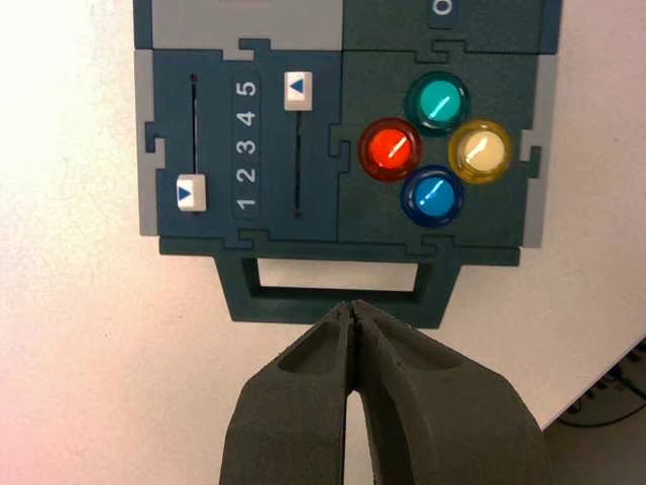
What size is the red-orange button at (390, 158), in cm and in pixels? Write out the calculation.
Physical span ≈ 3.4 cm
Edge pixels: (390, 117), (390, 182)
Span in pixels = 182 - 117 = 65 px
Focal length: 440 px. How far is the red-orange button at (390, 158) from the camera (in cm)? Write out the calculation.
Depth = focal length × physical span / span in pixels = 440 × 3.4 / 65 = 23.0 cm
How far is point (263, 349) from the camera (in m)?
0.347
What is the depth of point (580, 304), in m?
0.329
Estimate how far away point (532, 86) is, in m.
0.226
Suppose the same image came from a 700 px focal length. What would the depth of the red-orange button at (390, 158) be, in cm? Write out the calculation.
Depth = focal length × physical span / span in pixels = 700 × 3.4 / 65 = 36.6 cm
